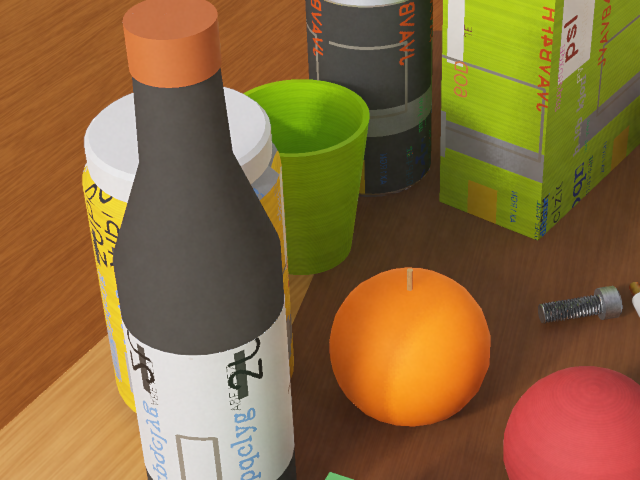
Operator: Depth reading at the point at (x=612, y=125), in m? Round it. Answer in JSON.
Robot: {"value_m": 0.74}
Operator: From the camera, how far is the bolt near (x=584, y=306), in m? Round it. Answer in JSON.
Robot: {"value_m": 0.66}
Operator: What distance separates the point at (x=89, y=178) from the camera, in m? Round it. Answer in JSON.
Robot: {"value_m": 0.56}
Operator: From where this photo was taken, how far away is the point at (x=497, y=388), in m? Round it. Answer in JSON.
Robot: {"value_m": 0.63}
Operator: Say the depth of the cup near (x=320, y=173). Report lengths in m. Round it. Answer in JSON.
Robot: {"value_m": 0.66}
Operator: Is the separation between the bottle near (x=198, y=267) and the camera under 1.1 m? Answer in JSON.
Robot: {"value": true}
